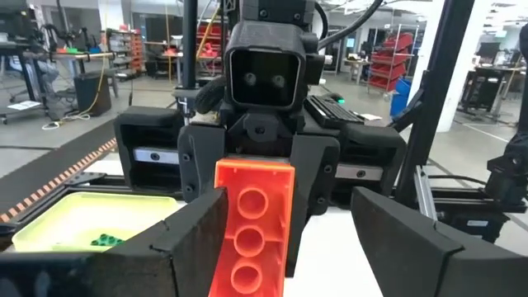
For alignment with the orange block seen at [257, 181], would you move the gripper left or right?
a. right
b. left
b
